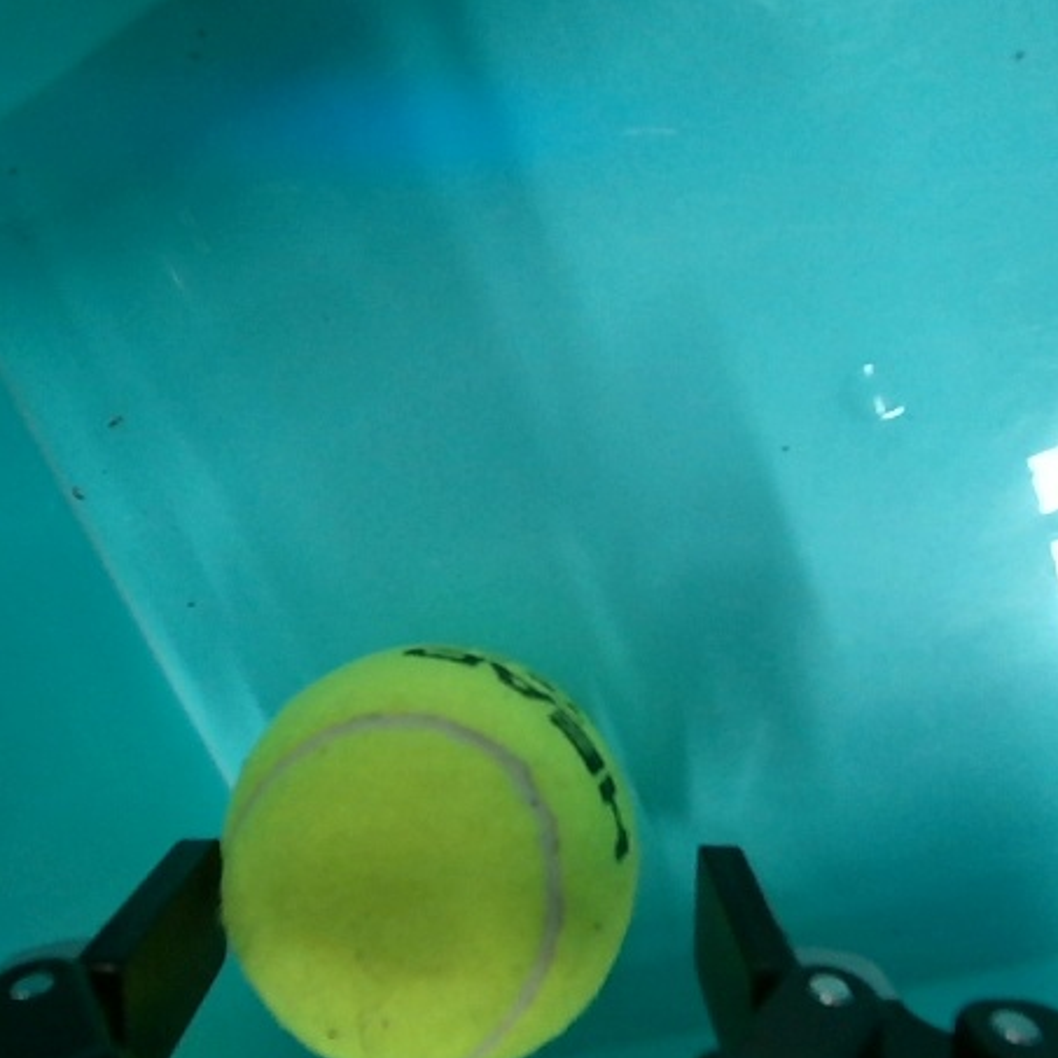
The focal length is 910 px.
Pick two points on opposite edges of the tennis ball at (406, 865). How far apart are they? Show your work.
True span: about 6.3 cm
Endpoints: (223, 865), (638, 865)
Span in pixels = 638 - 223 = 415 px
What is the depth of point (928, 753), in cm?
16.0
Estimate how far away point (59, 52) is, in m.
0.157
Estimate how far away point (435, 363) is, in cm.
16.1
